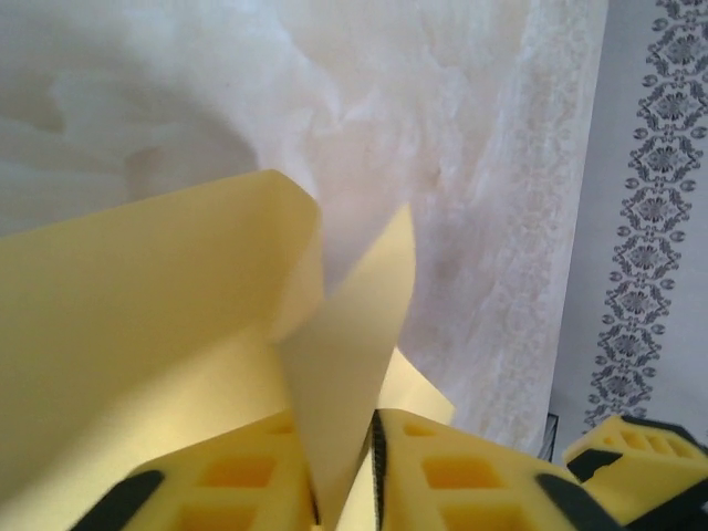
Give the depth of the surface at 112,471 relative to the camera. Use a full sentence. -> From the lens, the surface at 112,471 is about 9.0 cm away.
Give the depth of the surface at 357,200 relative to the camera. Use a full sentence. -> From the lens, the surface at 357,200 is about 15.0 cm away.
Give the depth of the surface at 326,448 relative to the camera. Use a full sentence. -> From the lens, the surface at 326,448 is about 8.1 cm away.
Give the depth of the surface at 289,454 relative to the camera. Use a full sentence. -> From the lens, the surface at 289,454 is about 7.0 cm away.
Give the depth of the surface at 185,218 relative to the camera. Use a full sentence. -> From the lens, the surface at 185,218 is about 9.5 cm away.
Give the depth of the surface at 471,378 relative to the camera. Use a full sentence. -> From the lens, the surface at 471,378 is about 28.4 cm away.
